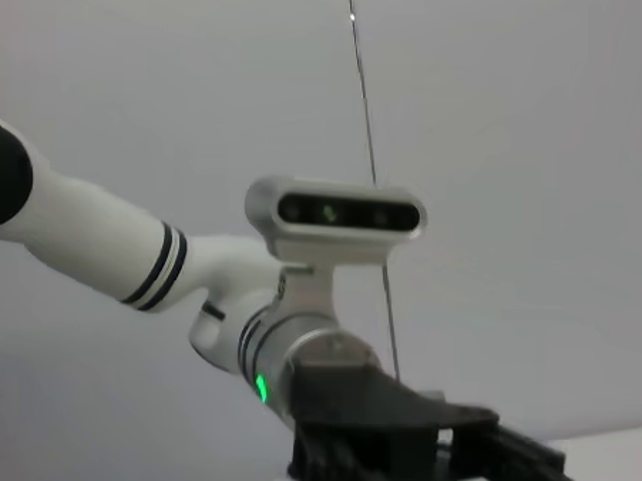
The camera is separated from the surface at (540,198) by 0.87 m.
Straight-line distance, the surface at (188,434) to the surface at (601,377): 0.41 m.
The distance from the camera to the surface at (36,448) is 0.84 m.
The segment joining the surface at (540,198) and the surface at (360,100) has a length of 0.21 m.
The vector from the surface at (476,379) to the surface at (387,67) has a length of 0.32 m.
The z-distance from the camera to the surface at (387,67) is 0.85 m.
In this image, the depth of the surface at (360,100) is roughly 0.85 m.
From the lens, the surface at (601,377) is about 0.87 m away.
